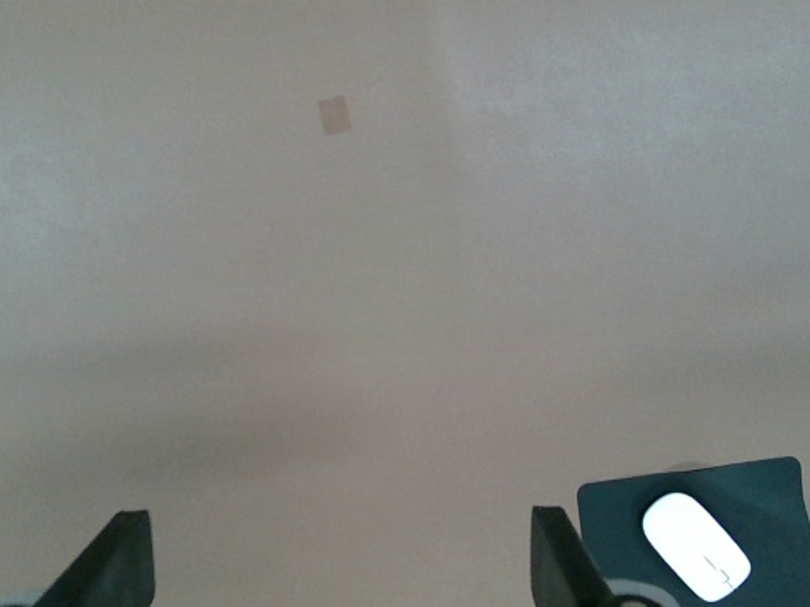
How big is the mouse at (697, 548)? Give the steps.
Physical size: about 10.6 cm
Edge pixels: (656, 501), (733, 590)
Apparent size = sqrt((733 - 656)^2 + (590 - 501)^2) = 118 px
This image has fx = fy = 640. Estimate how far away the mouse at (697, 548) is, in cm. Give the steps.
Distance = focal length * physical size / apparent size = 640 * 10.6 / 118 = 57.5 cm
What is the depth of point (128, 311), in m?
0.565
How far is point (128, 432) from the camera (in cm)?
57.7
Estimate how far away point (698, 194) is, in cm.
55.4
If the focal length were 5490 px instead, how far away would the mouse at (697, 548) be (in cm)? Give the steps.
Distance = focal length * physical size / apparent size = 5490 * 10.6 / 118 = 493.2 cm
